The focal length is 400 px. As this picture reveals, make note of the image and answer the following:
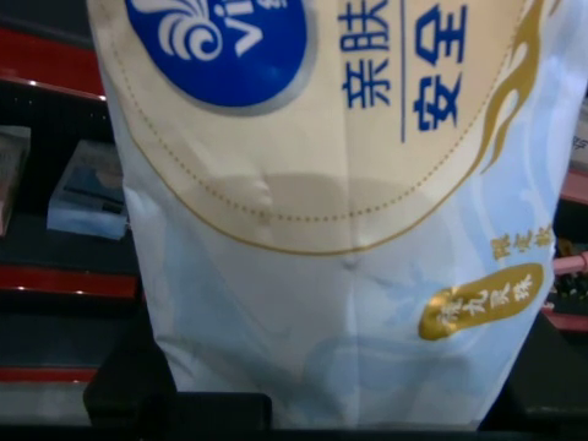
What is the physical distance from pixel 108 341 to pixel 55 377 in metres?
0.13

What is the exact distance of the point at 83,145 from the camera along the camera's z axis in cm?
71.3

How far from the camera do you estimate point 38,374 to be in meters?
0.90

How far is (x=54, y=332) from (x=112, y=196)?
0.45 meters

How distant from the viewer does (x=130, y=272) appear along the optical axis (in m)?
0.67

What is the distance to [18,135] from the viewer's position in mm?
697

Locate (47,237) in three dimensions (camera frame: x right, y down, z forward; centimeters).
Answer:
(-39.4, 2.7, 65.0)

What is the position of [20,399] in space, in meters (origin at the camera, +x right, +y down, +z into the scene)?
(-0.608, 0.399, 0.904)

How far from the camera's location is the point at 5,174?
64.3 centimetres

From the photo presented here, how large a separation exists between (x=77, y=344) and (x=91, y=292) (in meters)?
0.36

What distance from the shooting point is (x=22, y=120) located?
719mm

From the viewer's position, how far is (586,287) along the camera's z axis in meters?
1.01

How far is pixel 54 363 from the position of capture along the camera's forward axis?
900 mm

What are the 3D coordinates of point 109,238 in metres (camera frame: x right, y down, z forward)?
(-0.305, 0.030, 0.675)

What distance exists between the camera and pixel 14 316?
2.977 feet

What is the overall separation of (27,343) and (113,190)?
47.8 cm

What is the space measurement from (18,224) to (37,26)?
42.5 cm
